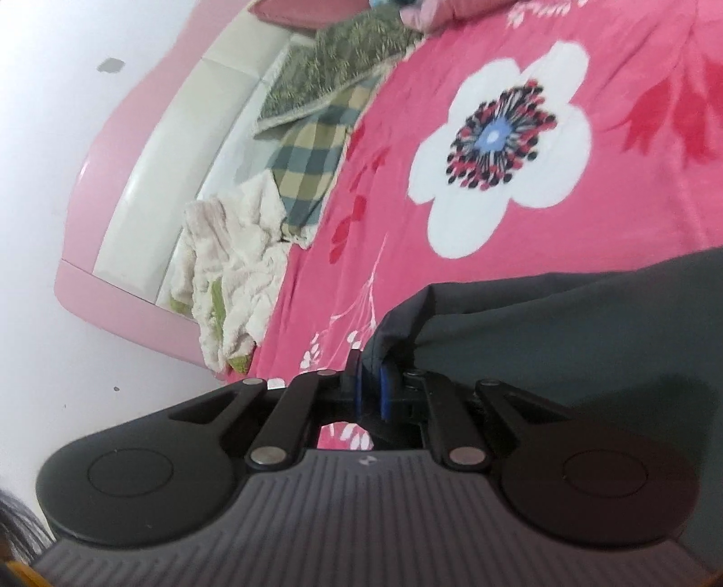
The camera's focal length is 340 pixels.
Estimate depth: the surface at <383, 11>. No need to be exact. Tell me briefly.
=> Roughly 59 centimeters.
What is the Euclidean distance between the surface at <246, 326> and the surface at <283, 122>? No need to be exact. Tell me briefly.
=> approx 50 centimeters
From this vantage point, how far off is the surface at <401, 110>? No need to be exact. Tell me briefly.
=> About 50 centimeters from the camera.
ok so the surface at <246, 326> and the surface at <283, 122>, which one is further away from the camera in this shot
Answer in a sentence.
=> The surface at <283, 122> is farther.
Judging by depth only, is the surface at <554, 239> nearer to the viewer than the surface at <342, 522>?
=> nope
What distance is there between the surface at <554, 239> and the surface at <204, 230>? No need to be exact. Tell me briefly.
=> Around 65 centimeters, point to point.
